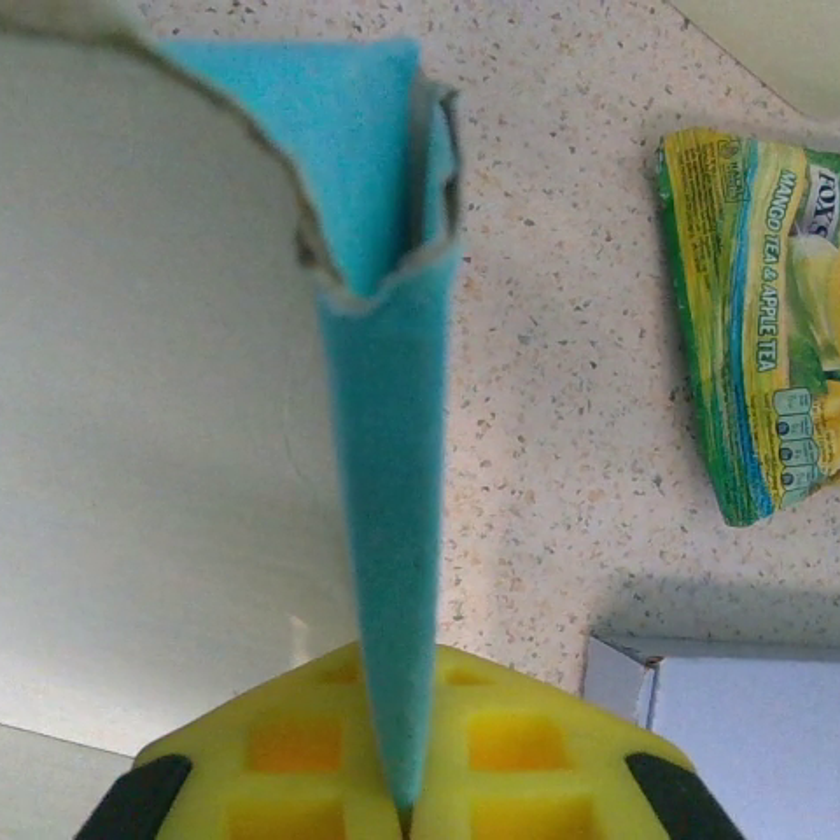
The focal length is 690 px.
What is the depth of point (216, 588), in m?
0.193
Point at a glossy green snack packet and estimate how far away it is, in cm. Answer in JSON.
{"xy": [804, 315], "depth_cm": 22.7}
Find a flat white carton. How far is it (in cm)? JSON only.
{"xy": [777, 716], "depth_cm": 22.1}
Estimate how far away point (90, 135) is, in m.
0.185
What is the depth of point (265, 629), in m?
0.197
